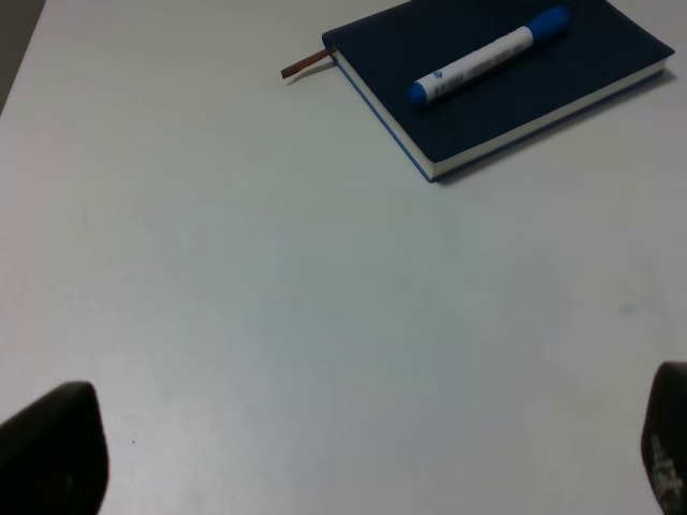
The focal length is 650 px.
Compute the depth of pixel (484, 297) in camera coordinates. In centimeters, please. 39.7 centimeters
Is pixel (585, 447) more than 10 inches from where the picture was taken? no
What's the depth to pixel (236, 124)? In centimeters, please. 47.5 centimeters
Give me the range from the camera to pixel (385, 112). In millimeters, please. 459 millimeters
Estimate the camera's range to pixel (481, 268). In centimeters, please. 40.8 centimeters
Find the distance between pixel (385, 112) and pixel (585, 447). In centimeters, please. 37.3 centimeters
